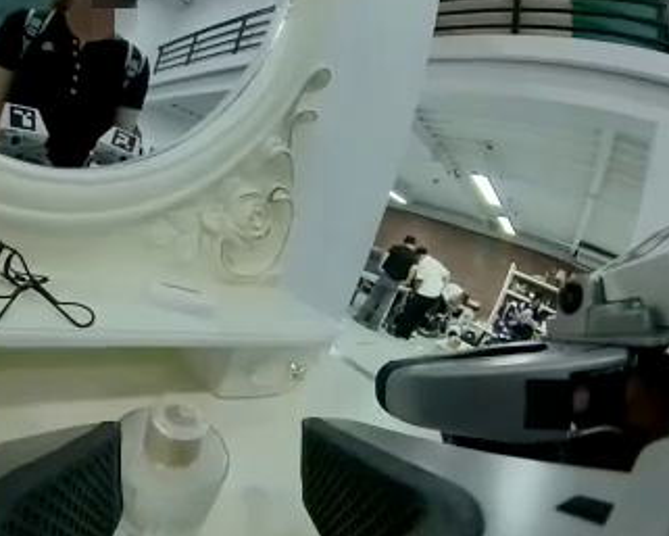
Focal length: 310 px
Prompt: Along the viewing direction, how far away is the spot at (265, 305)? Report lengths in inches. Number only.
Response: 15

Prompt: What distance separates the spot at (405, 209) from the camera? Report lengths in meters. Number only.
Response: 4.90

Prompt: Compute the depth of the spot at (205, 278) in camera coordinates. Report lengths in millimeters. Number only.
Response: 364

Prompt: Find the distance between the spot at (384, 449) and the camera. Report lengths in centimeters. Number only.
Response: 7

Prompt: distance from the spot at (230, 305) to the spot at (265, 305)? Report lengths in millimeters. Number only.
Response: 62

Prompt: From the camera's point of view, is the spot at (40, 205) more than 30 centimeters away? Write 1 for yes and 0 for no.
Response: 0

